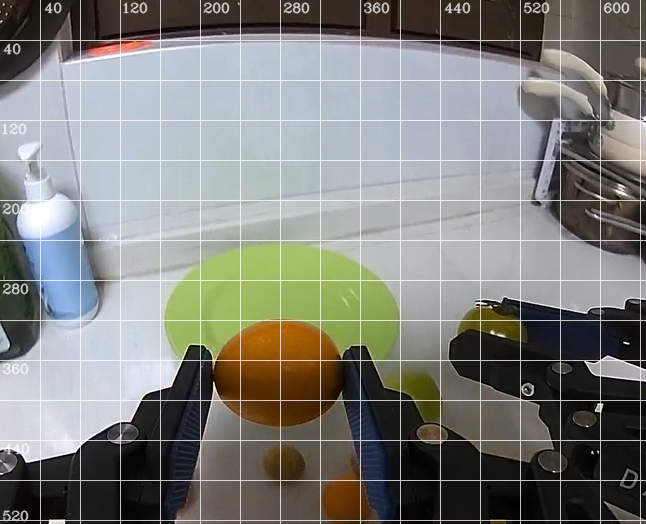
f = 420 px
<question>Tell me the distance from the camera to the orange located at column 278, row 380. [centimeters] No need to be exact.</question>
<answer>approximately 11 centimeters</answer>
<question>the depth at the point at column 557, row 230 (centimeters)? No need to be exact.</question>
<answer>approximately 62 centimeters</answer>
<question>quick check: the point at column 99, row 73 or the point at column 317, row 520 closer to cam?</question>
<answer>the point at column 317, row 520</answer>
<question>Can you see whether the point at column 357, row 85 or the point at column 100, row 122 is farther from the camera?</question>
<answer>the point at column 357, row 85</answer>
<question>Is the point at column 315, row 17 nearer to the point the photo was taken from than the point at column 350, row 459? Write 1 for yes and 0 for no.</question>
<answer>0</answer>
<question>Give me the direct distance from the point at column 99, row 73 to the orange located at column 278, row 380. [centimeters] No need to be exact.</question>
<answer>approximately 37 centimeters</answer>
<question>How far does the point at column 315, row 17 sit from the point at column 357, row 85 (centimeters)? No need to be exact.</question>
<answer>approximately 11 centimeters</answer>
